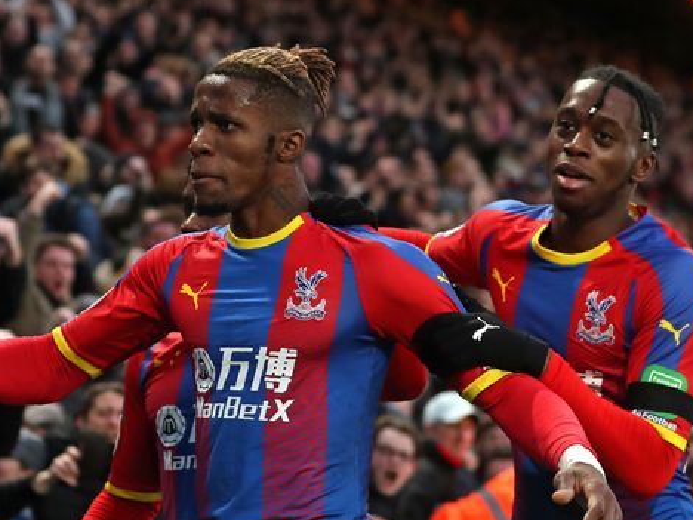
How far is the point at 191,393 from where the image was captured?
955 centimetres

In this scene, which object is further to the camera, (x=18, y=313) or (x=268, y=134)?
(x=18, y=313)

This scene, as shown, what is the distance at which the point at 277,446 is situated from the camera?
820 cm

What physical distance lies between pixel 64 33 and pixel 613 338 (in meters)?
24.6

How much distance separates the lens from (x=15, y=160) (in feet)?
77.2

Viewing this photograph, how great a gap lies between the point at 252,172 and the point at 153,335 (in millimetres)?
800

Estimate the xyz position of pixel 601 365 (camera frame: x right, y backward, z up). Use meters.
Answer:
(0.71, -9.38, -0.29)

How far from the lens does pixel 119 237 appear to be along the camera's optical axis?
22425 millimetres

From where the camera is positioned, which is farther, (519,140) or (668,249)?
(519,140)

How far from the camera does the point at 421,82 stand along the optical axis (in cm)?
4551

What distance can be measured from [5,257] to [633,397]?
859cm

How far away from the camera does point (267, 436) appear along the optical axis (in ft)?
27.0

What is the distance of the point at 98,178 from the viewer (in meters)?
25.4

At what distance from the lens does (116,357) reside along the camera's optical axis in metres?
9.14

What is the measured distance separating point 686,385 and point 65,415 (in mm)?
7439

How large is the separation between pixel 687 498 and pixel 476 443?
9036 millimetres

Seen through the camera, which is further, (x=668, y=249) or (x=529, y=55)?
(x=529, y=55)

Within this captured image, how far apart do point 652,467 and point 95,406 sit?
5438mm

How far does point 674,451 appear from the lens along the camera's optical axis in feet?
29.0

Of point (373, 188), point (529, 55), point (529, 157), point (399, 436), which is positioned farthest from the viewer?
point (529, 55)

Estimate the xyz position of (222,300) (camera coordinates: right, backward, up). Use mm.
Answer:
(-315, -8587, -102)

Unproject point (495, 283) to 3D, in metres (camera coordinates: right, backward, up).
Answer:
(0.44, -9.86, -0.07)

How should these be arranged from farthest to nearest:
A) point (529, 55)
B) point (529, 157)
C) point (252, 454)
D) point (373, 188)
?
point (529, 55) > point (529, 157) > point (373, 188) > point (252, 454)
